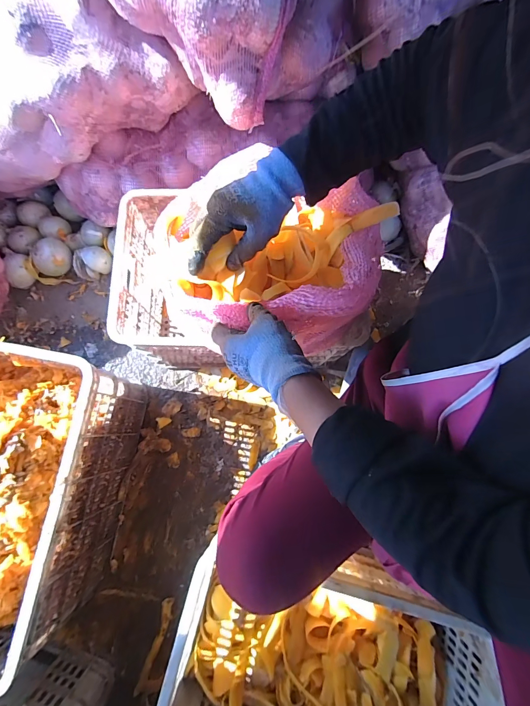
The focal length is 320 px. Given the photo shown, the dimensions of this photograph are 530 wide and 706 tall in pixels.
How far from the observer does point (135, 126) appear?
2.271 ft

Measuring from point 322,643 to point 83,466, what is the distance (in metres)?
0.591

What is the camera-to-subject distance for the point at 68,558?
1.919 feet

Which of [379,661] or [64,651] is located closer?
[379,661]

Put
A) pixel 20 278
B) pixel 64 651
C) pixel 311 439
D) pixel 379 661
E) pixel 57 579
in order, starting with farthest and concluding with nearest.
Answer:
pixel 20 278
pixel 64 651
pixel 379 661
pixel 57 579
pixel 311 439

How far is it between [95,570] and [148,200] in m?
0.818

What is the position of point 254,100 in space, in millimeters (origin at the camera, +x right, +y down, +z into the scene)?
(-18, -437, 546)

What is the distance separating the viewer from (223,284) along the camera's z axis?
41.8 cm

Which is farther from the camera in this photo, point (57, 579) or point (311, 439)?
point (57, 579)

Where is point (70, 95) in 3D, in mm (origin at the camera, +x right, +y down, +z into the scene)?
(-346, -459, 563)

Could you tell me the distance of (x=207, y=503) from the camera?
78.1 cm

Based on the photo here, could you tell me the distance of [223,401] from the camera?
2.738ft

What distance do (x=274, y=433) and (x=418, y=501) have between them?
0.586 metres

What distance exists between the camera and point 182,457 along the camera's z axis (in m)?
0.803

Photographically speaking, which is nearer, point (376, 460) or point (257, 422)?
point (376, 460)

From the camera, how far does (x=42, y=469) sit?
567mm

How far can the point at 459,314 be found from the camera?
11.15 inches

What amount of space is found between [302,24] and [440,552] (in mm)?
870

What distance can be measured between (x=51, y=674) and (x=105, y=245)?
960 mm

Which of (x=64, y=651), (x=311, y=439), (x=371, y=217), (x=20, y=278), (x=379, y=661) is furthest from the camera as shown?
(x=20, y=278)

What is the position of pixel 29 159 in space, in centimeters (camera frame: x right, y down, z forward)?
(-50.3, -41.3, 67.5)

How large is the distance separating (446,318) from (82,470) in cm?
64.9

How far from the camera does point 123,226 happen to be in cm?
66.1
